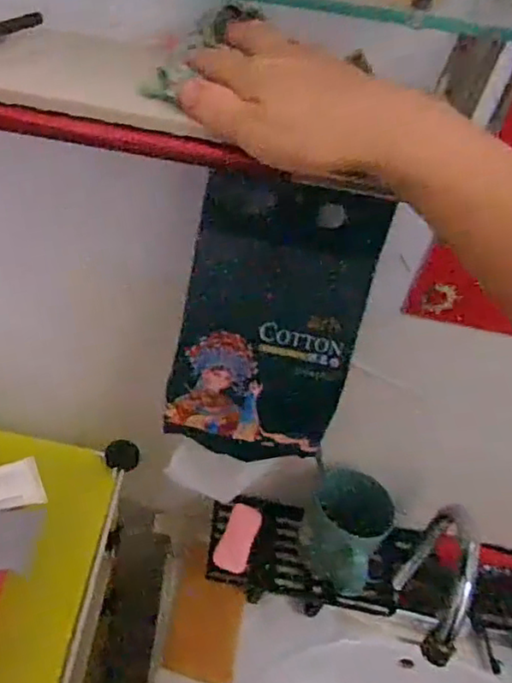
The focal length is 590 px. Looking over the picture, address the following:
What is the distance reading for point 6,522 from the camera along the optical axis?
510 mm

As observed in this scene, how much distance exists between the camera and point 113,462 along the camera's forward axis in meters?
0.617

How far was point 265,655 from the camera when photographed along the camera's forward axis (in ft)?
2.359

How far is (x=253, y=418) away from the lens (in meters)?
0.507

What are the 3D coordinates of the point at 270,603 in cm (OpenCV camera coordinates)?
(1.0, 31.2, 73.9)

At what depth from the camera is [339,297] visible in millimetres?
466

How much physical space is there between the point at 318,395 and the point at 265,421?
0.049 metres

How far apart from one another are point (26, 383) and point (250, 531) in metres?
0.313

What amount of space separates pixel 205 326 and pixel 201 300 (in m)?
0.021

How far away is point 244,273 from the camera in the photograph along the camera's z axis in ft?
1.523

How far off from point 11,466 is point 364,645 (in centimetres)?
49.2

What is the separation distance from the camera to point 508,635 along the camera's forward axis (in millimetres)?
745

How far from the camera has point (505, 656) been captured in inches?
29.32

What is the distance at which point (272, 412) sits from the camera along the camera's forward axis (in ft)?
1.665

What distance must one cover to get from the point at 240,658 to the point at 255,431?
1.129 ft

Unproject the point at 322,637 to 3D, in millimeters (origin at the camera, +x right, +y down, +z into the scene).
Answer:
(71, 350, 750)

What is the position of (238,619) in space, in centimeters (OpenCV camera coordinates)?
(-2.7, 32.5, 72.0)
